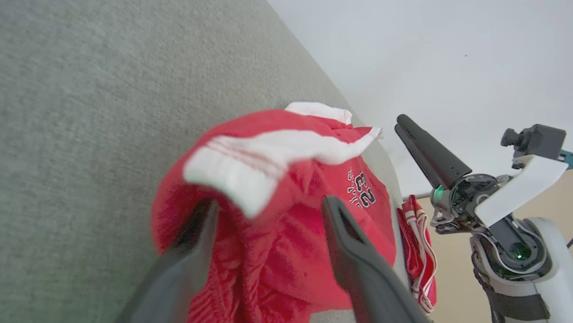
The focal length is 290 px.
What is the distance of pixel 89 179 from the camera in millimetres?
92

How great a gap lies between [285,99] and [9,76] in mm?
181

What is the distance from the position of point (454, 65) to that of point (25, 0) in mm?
766

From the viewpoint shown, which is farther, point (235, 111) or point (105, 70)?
point (235, 111)

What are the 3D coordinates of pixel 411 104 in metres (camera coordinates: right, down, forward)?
(0.331, -0.153, 0.795)

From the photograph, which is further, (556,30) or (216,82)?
(556,30)

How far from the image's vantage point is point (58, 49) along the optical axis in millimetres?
94

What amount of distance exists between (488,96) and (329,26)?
1.619 feet

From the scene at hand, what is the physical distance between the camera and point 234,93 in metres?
0.176

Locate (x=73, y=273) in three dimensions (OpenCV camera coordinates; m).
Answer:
(-0.066, 0.035, 0.082)

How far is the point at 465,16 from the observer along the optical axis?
1.839 ft

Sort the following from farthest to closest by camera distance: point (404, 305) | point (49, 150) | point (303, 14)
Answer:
point (303, 14)
point (49, 150)
point (404, 305)

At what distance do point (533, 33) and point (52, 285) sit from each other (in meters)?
0.831

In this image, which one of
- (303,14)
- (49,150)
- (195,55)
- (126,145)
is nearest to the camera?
(49,150)

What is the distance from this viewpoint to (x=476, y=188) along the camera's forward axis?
26.7 centimetres

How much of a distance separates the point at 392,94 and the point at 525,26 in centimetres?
28.5

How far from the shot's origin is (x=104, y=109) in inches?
4.06

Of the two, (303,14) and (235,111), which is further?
(303,14)

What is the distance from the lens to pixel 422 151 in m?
0.296

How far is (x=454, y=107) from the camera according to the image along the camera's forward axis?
808mm

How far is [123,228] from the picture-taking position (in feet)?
0.322

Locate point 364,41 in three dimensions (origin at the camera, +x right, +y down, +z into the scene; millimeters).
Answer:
(159, -246, 600)
